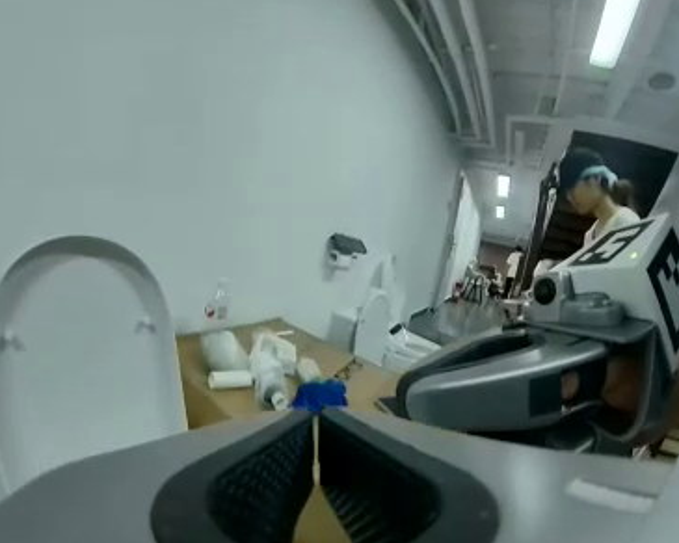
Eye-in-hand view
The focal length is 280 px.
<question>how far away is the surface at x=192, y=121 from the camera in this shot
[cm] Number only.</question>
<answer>69.2</answer>
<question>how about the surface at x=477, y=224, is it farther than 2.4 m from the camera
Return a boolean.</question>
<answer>true</answer>
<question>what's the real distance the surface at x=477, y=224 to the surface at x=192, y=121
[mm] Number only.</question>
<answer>4563</answer>
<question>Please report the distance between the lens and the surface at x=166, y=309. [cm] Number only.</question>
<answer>51.0</answer>
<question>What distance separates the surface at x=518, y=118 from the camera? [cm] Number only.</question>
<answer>240.1</answer>
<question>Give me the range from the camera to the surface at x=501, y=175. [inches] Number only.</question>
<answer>144.9</answer>
